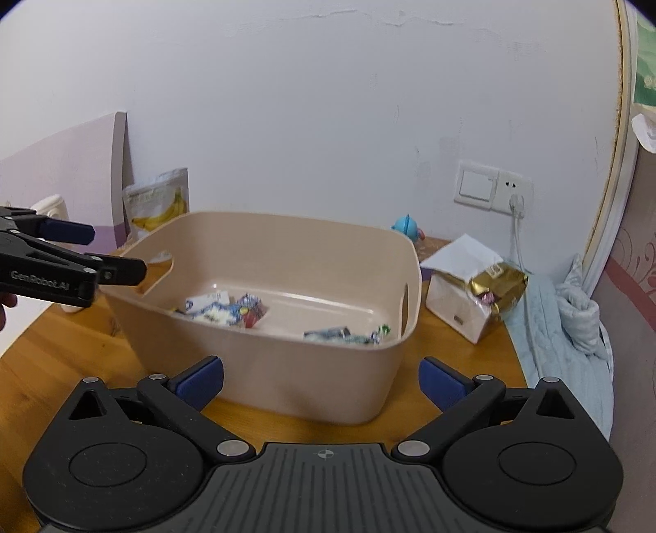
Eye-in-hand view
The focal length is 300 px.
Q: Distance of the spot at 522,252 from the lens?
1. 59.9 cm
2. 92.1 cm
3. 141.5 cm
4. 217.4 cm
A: 1. 59.9 cm
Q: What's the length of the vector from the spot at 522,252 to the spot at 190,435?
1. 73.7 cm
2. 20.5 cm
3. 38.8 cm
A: 1. 73.7 cm
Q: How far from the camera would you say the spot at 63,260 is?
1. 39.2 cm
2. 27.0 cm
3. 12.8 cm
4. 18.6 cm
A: 3. 12.8 cm
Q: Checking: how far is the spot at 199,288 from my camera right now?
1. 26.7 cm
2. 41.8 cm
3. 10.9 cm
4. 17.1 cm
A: 2. 41.8 cm
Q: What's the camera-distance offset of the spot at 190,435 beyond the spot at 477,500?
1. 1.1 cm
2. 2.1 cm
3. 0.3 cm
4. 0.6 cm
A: 2. 2.1 cm
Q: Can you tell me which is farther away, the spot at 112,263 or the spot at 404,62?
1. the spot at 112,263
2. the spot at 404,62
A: 2. the spot at 404,62
